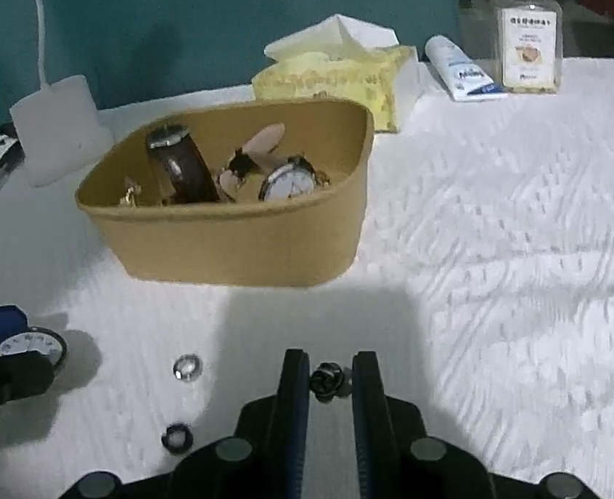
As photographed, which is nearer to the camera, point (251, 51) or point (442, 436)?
point (442, 436)

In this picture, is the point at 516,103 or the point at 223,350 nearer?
the point at 223,350

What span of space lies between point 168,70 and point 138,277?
0.333 m

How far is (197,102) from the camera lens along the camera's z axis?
0.474 m

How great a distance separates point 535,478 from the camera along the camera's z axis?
0.413 feet

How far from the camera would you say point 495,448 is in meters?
0.140

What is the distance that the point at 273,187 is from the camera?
23.2 cm

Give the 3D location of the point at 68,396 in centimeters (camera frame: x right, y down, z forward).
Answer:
(-11.9, 7.3, 19.0)

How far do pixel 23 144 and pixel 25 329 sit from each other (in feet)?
1.059

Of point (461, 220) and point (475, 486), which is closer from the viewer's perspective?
point (475, 486)

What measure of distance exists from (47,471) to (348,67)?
326 mm

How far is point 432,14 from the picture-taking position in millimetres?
404

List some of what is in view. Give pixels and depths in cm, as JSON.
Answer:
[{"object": "jar", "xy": [525, 36], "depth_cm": 32.7}, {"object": "white desk lamp", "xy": [56, 123], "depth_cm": 39.6}, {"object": "tube", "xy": [459, 69], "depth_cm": 38.0}, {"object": "yellow tissue box", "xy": [328, 80], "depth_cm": 31.9}, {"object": "tan box", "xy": [219, 214], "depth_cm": 19.4}]

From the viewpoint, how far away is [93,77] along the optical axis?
1.612 feet

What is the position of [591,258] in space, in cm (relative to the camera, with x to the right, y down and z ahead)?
(14.8, 0.5, 19.7)

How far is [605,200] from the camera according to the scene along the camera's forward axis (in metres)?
0.229

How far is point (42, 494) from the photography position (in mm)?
149

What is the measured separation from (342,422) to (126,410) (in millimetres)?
98
